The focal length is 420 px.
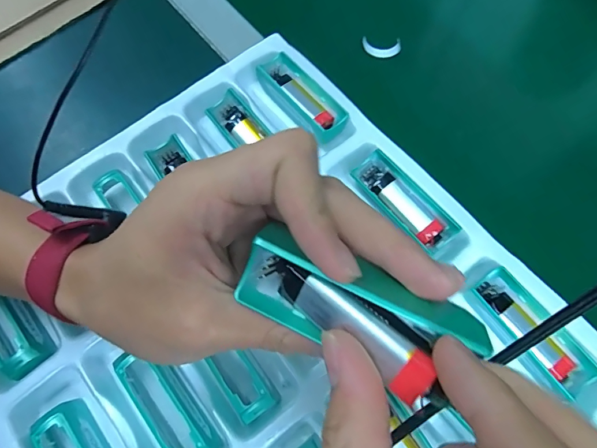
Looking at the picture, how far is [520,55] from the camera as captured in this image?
936 mm

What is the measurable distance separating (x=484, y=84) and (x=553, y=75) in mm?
139

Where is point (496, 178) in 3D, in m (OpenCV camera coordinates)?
(0.497, -0.115, 1.095)

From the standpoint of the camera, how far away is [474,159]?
1.088m

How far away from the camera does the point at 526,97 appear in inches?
39.06

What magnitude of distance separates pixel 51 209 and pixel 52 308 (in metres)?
0.043

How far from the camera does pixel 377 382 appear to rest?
0.405 ft

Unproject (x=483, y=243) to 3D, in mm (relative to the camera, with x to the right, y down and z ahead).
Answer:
(123, 13, 292)

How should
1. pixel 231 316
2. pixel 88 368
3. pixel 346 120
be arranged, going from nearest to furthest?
pixel 231 316 → pixel 88 368 → pixel 346 120

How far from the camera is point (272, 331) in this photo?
0.149m

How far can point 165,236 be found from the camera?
0.448 feet

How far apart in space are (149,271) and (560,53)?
1057 millimetres

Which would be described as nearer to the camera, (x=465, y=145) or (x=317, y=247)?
(x=317, y=247)

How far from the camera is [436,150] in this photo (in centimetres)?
108.9

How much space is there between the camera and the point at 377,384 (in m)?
0.123

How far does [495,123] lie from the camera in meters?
1.039

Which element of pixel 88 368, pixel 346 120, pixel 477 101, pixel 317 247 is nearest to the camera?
pixel 317 247

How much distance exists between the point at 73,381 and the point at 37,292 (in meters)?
0.121

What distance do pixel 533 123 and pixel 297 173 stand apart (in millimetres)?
1074

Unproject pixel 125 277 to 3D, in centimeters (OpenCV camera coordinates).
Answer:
(-6.1, 1.9, 14.7)

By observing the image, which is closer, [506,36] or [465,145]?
[506,36]

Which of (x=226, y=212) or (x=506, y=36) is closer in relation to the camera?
(x=226, y=212)

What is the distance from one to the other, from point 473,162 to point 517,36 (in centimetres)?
30.1
